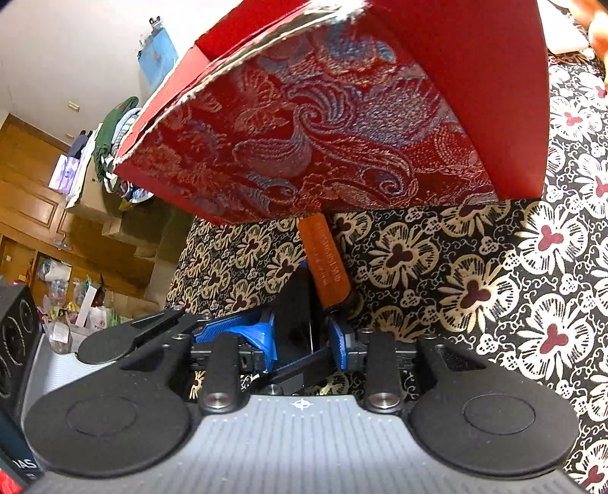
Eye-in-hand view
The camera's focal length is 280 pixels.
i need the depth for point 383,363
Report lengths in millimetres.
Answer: Approximately 73 millimetres.
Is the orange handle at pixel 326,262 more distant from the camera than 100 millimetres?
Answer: Yes
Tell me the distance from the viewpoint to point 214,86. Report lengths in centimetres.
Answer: It's 8.9 centimetres away.
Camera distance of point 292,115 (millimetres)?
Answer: 101 millimetres or so.
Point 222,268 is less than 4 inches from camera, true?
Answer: No
